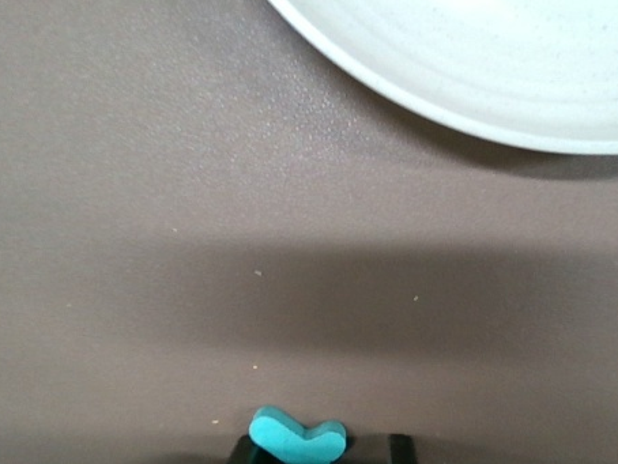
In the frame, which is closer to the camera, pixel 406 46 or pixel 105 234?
pixel 406 46

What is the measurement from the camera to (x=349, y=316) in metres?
0.148

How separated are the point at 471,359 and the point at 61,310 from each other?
0.117 m

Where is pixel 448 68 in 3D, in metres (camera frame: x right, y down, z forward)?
(0.035, -0.041, 0.131)

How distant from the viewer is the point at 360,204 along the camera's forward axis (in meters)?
0.145

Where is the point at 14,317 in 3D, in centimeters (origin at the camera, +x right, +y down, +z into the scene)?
(-8.3, 2.5, 15.6)

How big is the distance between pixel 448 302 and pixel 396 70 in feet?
0.209

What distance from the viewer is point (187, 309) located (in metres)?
0.151

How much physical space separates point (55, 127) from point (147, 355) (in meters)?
0.067

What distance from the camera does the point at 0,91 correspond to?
15.1 centimetres

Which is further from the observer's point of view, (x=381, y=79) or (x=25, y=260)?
(x=25, y=260)

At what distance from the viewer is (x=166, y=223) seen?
150 millimetres

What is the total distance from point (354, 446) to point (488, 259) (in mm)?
67

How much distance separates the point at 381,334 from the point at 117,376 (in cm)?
7.7

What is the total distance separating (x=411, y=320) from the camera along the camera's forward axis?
0.146 metres

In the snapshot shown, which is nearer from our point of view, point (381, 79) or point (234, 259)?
point (381, 79)

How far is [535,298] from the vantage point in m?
0.143

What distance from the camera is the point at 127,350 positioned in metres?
0.154

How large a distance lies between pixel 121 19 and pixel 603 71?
125 millimetres

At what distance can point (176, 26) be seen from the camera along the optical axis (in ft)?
0.476

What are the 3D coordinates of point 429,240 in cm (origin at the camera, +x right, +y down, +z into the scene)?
(3.3, 0.2, 14.4)
